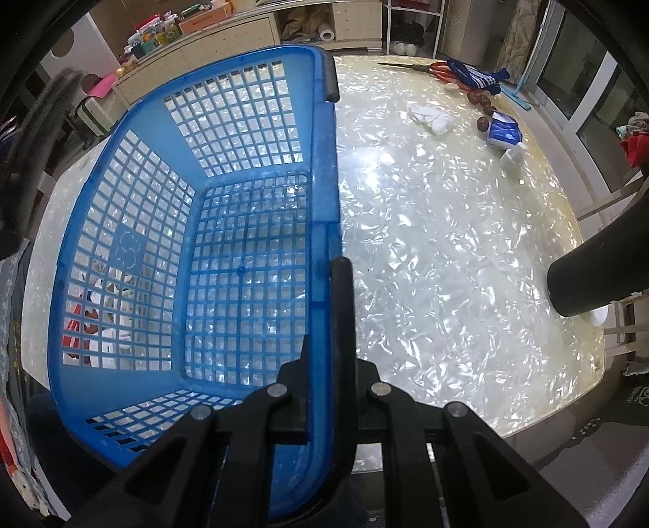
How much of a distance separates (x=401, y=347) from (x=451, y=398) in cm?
6.5

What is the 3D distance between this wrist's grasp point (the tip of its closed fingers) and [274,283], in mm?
90

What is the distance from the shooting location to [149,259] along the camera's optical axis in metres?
0.171

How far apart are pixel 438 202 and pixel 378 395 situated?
0.689 ft

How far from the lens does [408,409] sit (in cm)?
6.6

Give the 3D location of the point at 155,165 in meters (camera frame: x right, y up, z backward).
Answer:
(-0.153, 0.102, -0.168)

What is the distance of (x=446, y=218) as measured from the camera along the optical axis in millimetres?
216

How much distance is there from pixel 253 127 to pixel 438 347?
252 mm

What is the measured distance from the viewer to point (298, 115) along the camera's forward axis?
17.9 cm

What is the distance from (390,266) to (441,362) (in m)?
0.093

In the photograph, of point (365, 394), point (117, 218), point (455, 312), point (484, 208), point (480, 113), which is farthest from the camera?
point (480, 113)

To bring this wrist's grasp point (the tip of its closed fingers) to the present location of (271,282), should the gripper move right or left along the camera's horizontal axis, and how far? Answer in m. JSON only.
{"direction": "left", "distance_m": 0.046}

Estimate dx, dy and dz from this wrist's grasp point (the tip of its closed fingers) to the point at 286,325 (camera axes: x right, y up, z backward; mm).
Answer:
(-32, 1, -62)

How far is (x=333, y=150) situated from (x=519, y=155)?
0.273m

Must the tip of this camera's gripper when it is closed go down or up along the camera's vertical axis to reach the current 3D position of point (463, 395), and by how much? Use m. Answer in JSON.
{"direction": "down", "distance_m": 0.062}

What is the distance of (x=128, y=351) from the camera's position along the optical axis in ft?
0.463

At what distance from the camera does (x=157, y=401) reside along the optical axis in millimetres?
145

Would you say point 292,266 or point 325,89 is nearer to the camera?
point 325,89

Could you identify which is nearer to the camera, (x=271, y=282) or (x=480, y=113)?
(x=271, y=282)

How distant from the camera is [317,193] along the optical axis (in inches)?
2.97

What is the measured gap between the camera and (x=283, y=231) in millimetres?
215

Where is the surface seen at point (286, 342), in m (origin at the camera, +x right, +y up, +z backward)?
(-0.030, -0.049, -0.188)

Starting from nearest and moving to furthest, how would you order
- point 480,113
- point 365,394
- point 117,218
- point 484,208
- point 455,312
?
point 365,394
point 117,218
point 455,312
point 484,208
point 480,113

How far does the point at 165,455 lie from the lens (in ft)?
0.148

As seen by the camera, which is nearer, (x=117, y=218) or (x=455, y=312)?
(x=117, y=218)

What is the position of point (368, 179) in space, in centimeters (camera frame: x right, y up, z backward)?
(4.3, 10.1, -23.6)

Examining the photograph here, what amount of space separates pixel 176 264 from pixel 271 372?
134 millimetres
